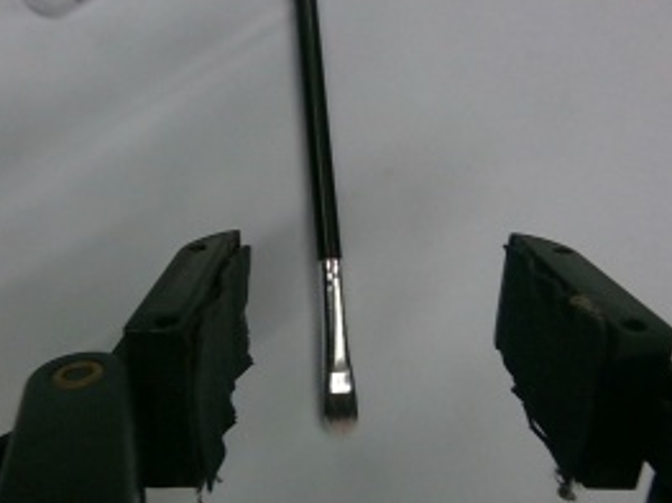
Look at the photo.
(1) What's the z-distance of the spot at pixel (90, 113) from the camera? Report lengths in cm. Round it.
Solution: About 17 centimeters
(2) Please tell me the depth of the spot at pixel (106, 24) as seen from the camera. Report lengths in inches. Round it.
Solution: About 7 inches
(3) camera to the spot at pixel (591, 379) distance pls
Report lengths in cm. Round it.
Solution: About 7 centimeters
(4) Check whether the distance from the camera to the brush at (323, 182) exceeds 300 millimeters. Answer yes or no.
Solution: No
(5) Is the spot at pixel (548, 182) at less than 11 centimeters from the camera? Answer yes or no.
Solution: No
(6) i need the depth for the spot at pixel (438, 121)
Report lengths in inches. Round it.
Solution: About 7 inches
